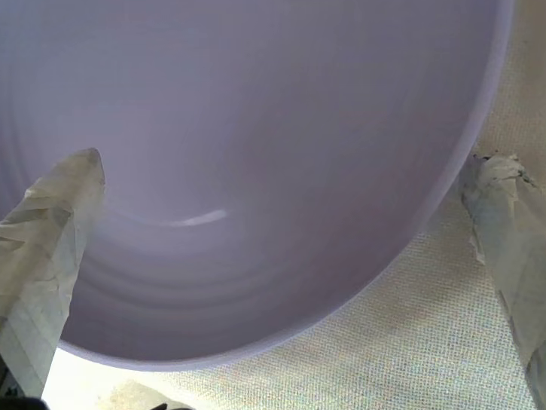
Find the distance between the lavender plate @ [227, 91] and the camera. 6.0 inches.
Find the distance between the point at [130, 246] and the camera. 6.2 inches.
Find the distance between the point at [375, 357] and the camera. 4.9 inches.
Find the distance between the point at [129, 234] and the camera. 6.2 inches.
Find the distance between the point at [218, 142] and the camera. 6.1 inches.
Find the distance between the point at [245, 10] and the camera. 5.7 inches.
